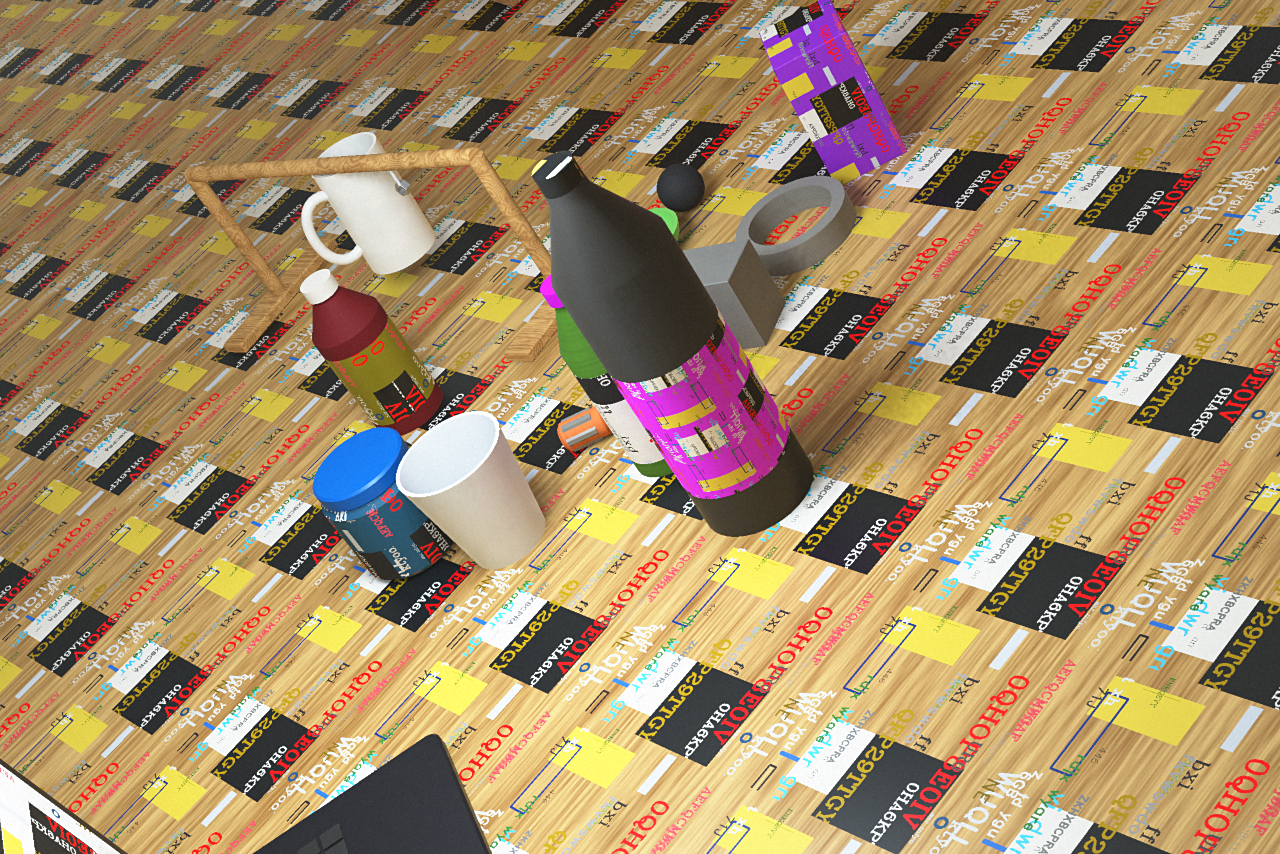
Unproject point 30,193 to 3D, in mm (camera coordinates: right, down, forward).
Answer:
(-781, -299, 2795)

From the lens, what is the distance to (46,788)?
176.1 cm

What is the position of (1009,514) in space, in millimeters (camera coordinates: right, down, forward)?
(244, 58, 1442)

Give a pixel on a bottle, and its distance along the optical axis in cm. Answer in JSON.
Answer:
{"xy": [671, 353], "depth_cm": 146.5}

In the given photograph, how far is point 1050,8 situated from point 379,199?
62.6cm

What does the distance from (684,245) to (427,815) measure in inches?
24.48

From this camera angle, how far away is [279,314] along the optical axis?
2.189 metres

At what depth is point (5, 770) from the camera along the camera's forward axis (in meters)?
1.443

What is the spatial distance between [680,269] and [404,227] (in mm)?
625

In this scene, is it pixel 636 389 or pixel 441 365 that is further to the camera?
pixel 441 365

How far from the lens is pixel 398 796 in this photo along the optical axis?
151.6 cm

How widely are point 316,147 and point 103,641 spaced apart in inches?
30.05

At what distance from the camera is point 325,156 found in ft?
6.677

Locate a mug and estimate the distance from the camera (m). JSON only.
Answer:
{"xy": [369, 212], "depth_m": 2.007}

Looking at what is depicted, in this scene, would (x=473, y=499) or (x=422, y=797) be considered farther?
(x=473, y=499)

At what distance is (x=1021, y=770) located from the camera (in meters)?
1.274

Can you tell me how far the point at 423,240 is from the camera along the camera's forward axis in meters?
2.043

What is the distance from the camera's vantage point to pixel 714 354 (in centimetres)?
148.3

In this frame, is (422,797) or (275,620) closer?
(422,797)
